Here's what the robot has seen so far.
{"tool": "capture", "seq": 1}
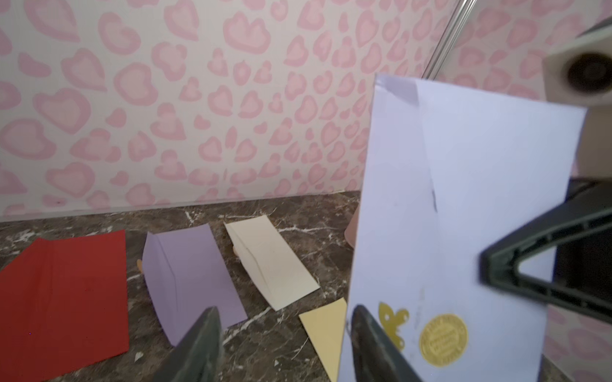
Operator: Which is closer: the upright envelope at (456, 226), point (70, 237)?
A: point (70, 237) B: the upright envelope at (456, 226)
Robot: B: the upright envelope at (456, 226)
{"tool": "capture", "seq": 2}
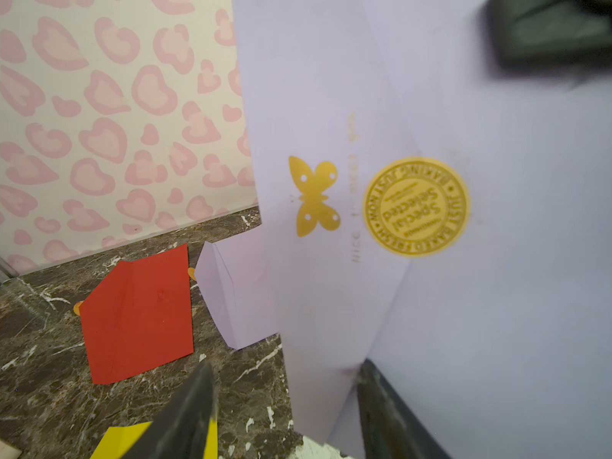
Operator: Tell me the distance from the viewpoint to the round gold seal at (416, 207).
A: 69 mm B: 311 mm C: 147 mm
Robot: A: 69 mm
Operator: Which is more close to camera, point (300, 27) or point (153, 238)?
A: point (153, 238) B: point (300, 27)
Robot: B: point (300, 27)
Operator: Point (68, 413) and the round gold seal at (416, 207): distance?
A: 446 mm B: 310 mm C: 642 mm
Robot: A: 446 mm
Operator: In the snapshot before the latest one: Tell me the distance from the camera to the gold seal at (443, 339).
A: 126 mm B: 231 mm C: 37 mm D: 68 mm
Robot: A: 126 mm
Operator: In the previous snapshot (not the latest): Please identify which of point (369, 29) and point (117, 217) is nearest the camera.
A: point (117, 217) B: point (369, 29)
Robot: A: point (117, 217)
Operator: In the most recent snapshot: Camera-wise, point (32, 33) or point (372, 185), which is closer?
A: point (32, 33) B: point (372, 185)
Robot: B: point (372, 185)
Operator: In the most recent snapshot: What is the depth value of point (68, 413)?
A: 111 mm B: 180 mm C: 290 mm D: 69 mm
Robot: C: 290 mm
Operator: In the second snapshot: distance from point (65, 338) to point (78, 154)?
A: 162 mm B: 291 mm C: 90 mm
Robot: B: 291 mm
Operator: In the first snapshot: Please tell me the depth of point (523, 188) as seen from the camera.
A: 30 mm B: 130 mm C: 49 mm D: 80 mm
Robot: B: 130 mm
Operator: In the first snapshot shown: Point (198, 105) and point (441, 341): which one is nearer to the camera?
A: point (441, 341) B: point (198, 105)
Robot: A: point (441, 341)
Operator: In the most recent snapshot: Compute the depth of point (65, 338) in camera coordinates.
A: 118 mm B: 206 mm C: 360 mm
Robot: C: 360 mm
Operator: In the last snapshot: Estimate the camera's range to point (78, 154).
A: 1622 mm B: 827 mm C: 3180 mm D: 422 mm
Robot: D: 422 mm
